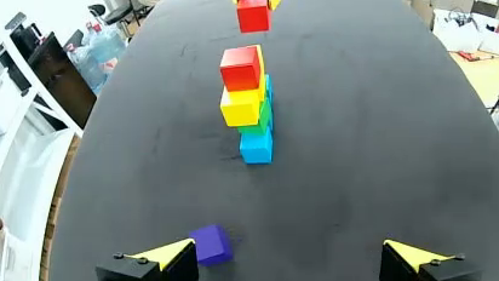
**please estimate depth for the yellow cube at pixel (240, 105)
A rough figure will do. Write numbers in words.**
twenty-two centimetres

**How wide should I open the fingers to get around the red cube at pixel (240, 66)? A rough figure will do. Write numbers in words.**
three centimetres

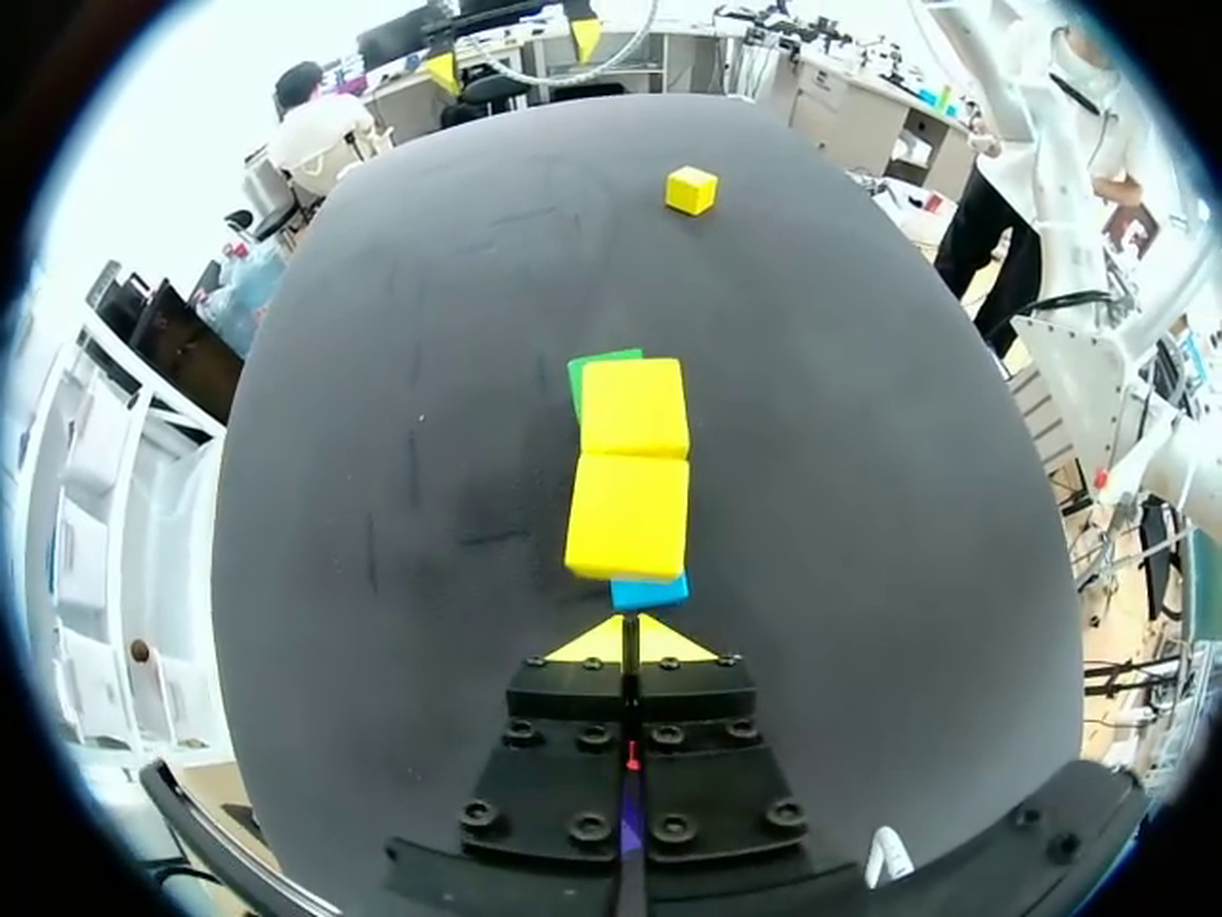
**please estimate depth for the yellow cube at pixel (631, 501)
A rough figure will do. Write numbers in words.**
eleven centimetres

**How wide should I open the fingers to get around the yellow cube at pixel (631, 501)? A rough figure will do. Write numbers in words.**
three centimetres

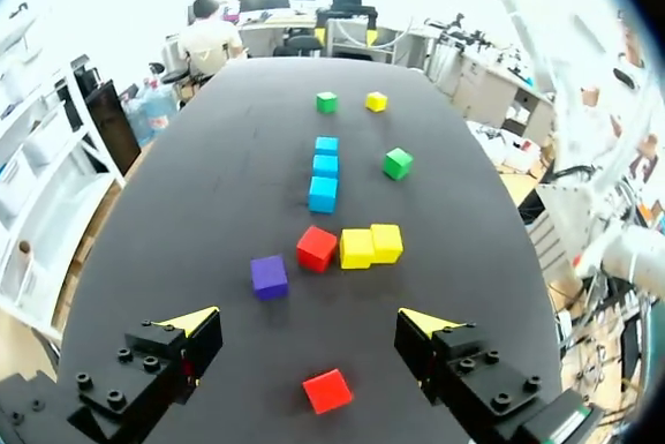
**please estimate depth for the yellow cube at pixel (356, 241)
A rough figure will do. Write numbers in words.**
twenty-four centimetres

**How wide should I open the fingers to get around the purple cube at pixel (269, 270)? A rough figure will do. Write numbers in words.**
three centimetres

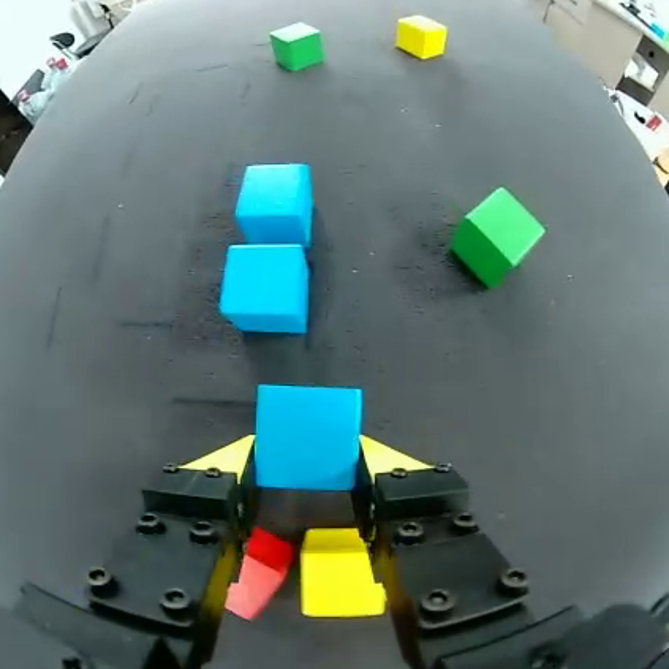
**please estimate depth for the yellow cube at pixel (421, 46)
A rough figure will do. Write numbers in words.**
nineteen centimetres

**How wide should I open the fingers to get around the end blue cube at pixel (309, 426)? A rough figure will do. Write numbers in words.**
three centimetres

